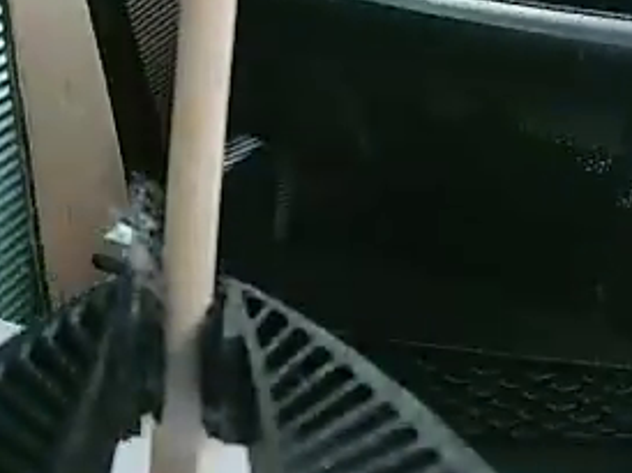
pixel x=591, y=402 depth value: 66 centimetres
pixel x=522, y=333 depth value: 66 centimetres
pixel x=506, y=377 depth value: 66 centimetres
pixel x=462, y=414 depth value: 68 centimetres
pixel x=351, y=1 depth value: 48 centimetres
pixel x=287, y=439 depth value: 10 centimetres
